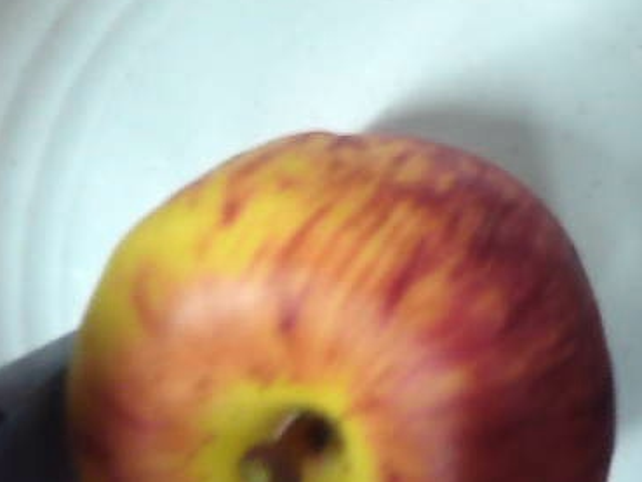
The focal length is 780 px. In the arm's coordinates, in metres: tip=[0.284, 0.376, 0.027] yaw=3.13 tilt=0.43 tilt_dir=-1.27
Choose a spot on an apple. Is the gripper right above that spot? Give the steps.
Apple: at (347, 362)
Going straight down, the gripper lands at: (420, 319)
Error right in the picture: about 0.000 m
Error up in the picture: about 0.004 m
Picture right, in the arm's axes = (cos(yaw), sin(yaw)) = (cos(3.13), sin(3.13)) = (-1.000, 0.012)
Picture up, in the arm's axes = (-sin(yaw), cos(yaw)) = (-0.012, -1.000)
Move = error right * picture right + error up * picture up = 0.000 * (-1.000, 0.012) + 0.004 * (-0.012, -1.000) = (0.000, -0.004) m
Goal = tip + move = (0.284, 0.376) + (0.000, -0.004) = (0.284, 0.372) m
Length of the move = sqrt(0.000^2 + (-0.004)^2) = 0.004 m
Lined up (within 0.02 m)? 0.004 < 0.02, so yes
